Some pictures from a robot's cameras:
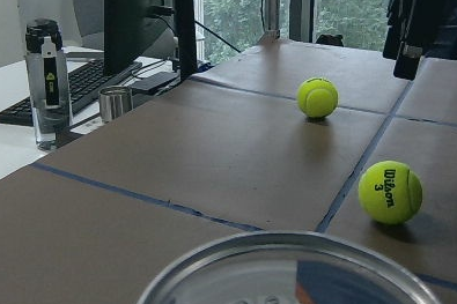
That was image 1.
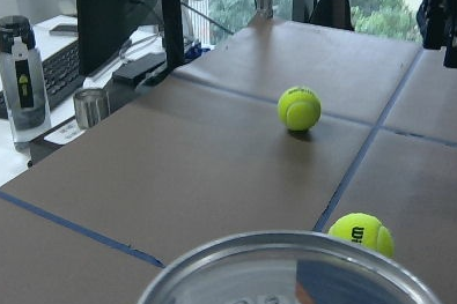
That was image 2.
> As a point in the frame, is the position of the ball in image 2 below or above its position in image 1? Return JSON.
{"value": "above"}
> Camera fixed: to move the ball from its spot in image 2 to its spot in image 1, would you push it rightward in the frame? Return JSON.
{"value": "yes"}
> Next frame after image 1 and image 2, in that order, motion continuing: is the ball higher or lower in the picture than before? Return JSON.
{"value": "higher"}
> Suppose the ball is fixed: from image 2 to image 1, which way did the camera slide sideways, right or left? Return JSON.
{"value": "left"}
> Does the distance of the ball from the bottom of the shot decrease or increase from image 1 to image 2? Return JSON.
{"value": "increase"}
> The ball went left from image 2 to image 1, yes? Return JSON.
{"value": "no"}
